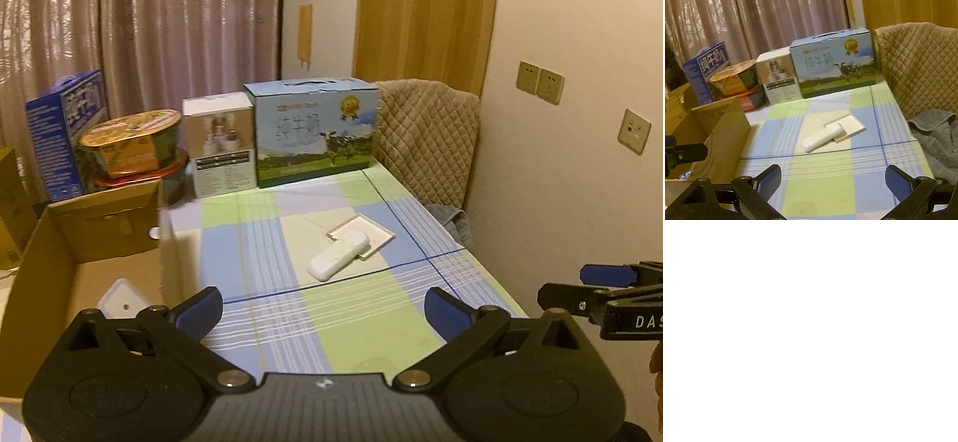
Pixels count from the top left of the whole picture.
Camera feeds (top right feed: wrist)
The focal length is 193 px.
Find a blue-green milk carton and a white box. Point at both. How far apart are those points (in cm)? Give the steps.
Blue-green milk carton: pixel (835, 65), depth ≈ 64.0 cm
White box: pixel (780, 77), depth ≈ 65.4 cm
Offset in the image plane ≈ 19.9 cm
Depth offset = 65.4 - 64.0 = 1.4 cm
Total distance = √(offset in the image plane² + depth offset²) = √(19.9² + 1.4²) = 19.9 cm
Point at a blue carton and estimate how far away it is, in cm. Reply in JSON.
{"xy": [706, 71], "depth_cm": 62.1}
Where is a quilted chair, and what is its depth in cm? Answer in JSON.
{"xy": [921, 66], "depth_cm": 72.7}
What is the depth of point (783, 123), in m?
0.61
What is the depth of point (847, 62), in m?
0.64
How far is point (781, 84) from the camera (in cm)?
67.1
